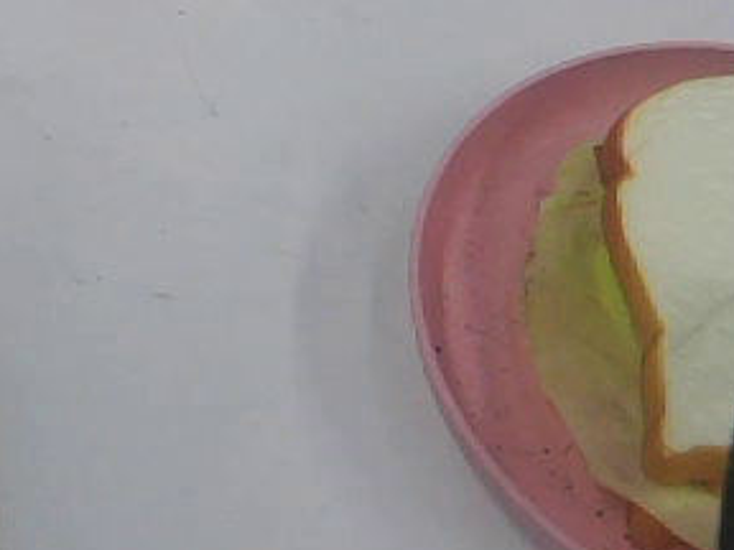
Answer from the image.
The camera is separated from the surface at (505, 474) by 367 millimetres.
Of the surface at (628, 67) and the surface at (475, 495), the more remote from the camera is the surface at (628, 67).
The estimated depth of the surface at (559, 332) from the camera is 391 millimetres.
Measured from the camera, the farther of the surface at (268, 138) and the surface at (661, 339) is the surface at (268, 138).
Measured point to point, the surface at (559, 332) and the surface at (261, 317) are 96 millimetres apart.
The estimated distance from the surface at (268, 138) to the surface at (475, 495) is 151 millimetres.
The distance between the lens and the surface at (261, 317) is 415 millimetres.
